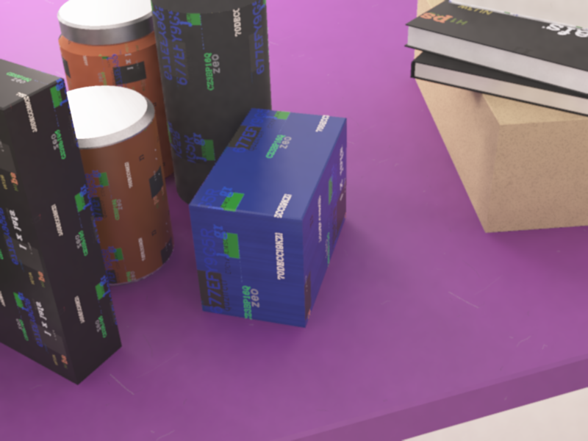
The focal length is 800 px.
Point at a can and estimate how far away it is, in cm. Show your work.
Location: (124, 180)
Edges: (107, 86), (148, 274)
Apparent size = √((148 - 107)² + (274 - 86)²) = 192 px
Real size ≈ 12.2 cm
Depth = focal length · real size / apparent size = 800 · 12.2 / 192 = 50.8 cm
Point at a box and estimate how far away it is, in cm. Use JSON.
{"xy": [271, 216], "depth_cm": 43.9}
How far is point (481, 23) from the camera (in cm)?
55.7
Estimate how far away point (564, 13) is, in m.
0.547
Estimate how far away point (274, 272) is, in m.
0.462
